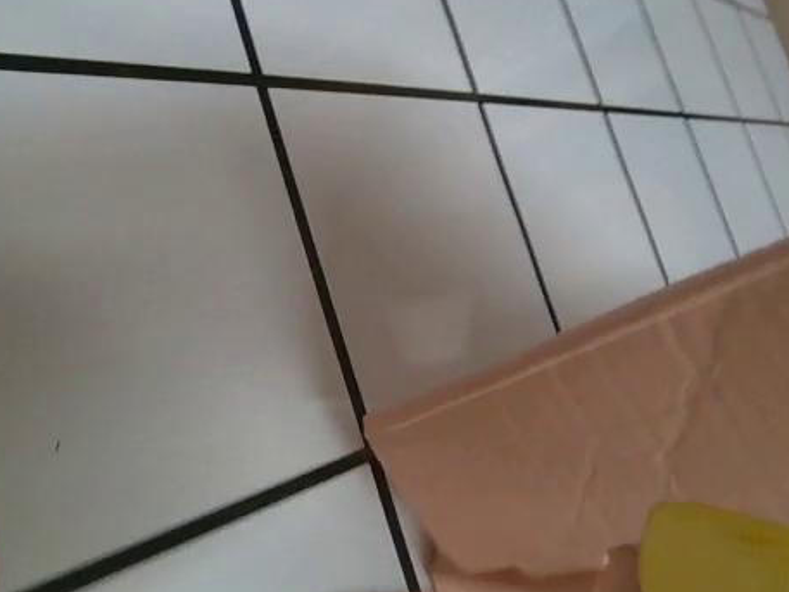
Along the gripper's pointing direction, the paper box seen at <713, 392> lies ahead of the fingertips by 2.1 centimetres.
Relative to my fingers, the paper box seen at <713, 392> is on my right.
